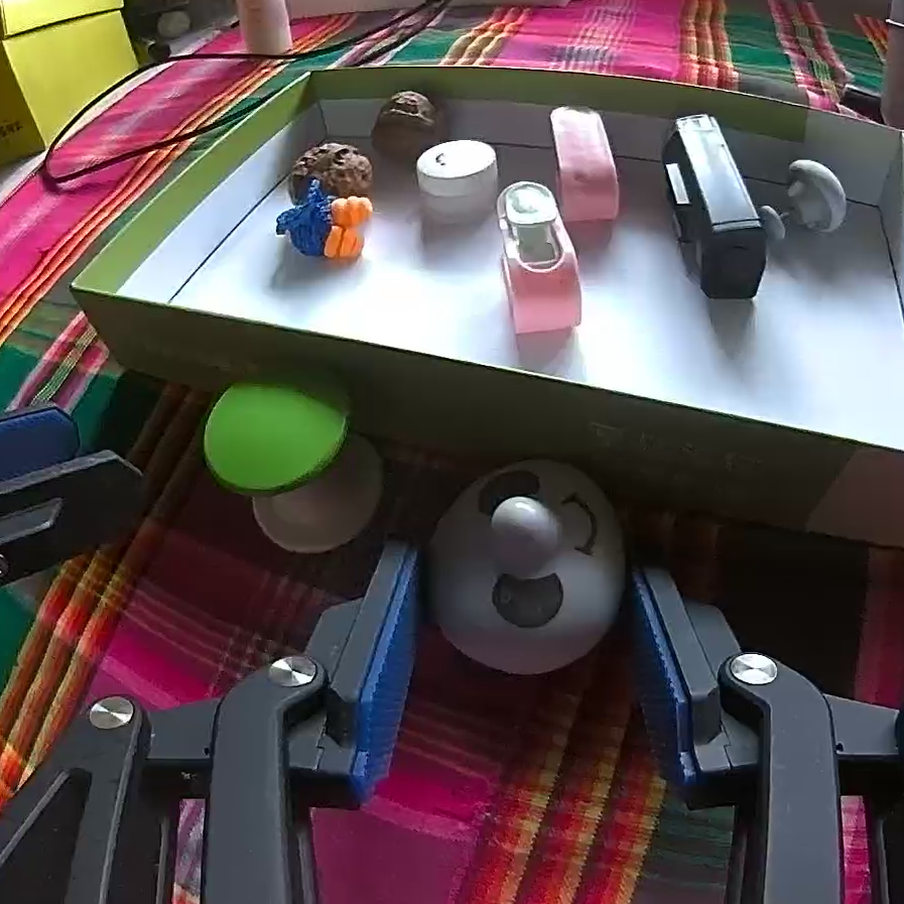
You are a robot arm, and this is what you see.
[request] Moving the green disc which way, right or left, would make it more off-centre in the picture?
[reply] left
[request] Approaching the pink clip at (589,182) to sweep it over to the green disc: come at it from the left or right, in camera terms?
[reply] right
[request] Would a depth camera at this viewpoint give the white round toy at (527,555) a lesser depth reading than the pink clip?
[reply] yes
